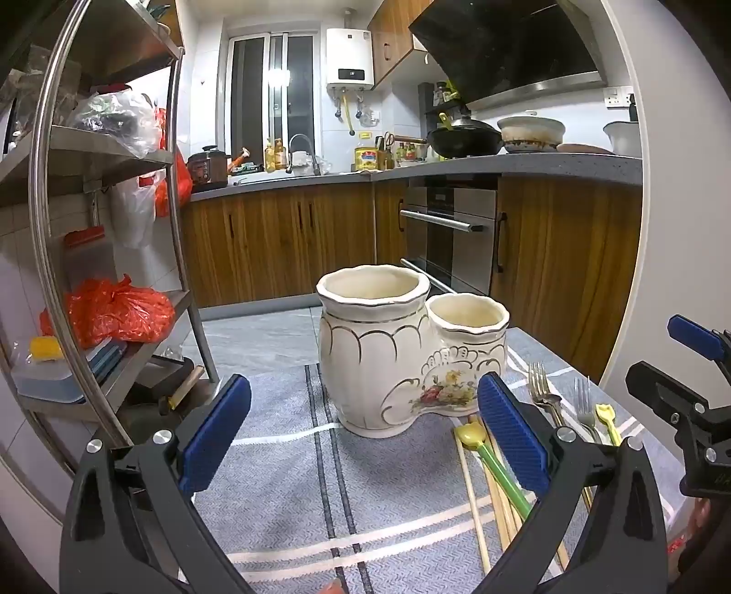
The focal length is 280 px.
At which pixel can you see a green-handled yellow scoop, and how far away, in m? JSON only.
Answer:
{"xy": [493, 466], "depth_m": 0.179}

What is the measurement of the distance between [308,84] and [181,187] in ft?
4.657

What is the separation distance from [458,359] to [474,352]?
0.58 inches

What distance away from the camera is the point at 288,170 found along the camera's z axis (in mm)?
1734

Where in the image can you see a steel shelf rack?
(110, 158)

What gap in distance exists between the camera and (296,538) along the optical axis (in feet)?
0.443

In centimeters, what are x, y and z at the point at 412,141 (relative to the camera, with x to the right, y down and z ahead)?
(25.3, -78.9, 123.0)

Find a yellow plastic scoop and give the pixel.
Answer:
[607,421]

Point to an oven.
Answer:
(447, 233)

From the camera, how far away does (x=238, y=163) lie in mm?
1815

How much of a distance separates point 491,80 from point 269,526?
1.594 m

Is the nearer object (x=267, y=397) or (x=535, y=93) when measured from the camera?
(x=267, y=397)

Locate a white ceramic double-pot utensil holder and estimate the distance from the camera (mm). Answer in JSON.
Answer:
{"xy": [401, 361], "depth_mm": 188}

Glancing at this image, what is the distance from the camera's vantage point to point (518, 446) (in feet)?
0.235

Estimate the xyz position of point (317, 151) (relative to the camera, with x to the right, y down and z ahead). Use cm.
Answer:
(-33.8, -112.5, 190.3)

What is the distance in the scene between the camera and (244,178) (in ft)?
5.838

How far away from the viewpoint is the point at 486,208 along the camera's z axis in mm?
653

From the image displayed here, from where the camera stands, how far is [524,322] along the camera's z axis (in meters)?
0.578

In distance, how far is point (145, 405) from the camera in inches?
23.59

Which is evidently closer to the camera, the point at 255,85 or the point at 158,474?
the point at 158,474

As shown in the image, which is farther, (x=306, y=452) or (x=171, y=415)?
(x=171, y=415)

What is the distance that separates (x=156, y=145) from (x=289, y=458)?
0.681 meters
